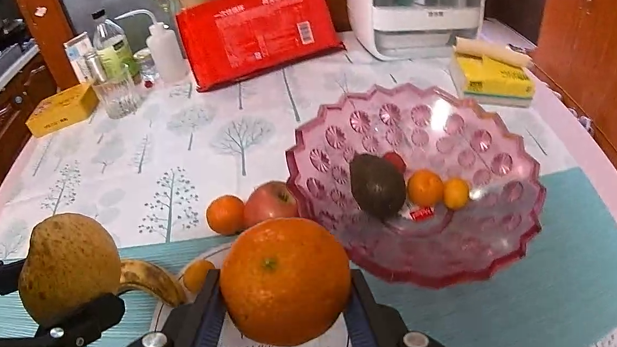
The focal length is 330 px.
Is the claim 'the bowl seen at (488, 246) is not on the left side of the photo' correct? yes
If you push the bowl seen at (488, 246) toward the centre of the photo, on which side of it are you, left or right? right
